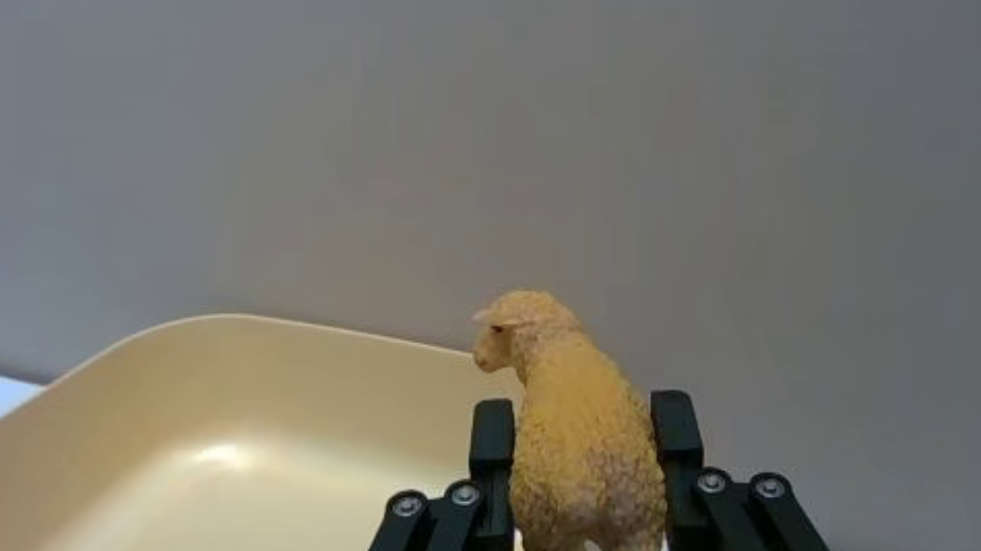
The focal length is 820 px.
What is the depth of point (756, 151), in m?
0.322
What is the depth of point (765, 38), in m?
0.304
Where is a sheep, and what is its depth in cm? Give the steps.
Location: (587, 473)
Edges: (515, 456), (649, 422)
Size in pixels = √((649 - 515)² + (456 - 422)²) = 138 px
Physical size ≈ 2.7 cm
Distance from the camera = focal length · physical size / size in pixels = 820 · 2.7 / 138 = 16.0 cm
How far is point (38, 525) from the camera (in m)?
0.361
